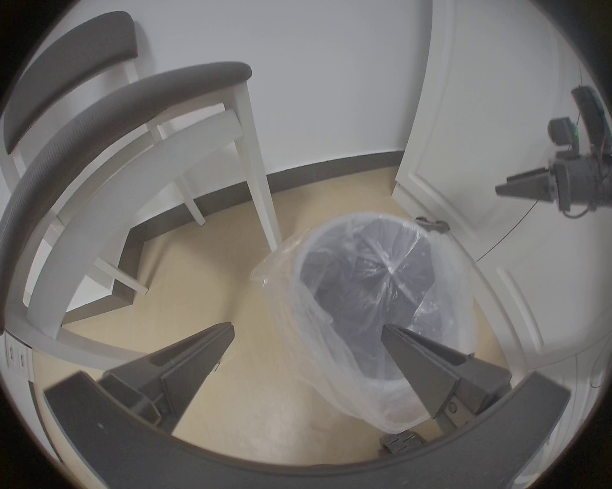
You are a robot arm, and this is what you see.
Which is closest to the camera between the spot at pixel (455,197) and the spot at pixel (210,149)?
the spot at pixel (210,149)
Which is closest to the camera between the spot at pixel (351,200) and the spot at pixel (413,300)?
the spot at pixel (413,300)
Which is closest to the camera between the spot at pixel (422,179) and the spot at pixel (425,252)?
the spot at pixel (425,252)
I'm checking: the spot at pixel (191,250) further than 100 cm from the camera?
no
